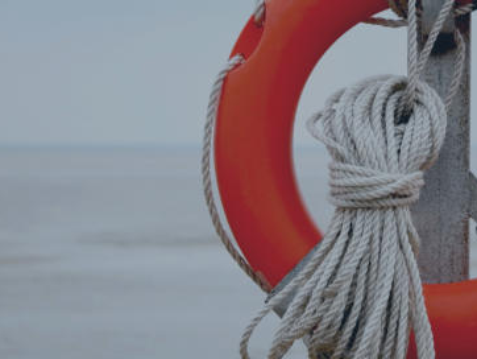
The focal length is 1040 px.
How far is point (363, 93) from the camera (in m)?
1.742
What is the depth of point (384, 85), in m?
1.735
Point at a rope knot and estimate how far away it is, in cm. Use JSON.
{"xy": [380, 140], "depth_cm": 166.0}
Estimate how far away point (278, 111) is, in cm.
184.2
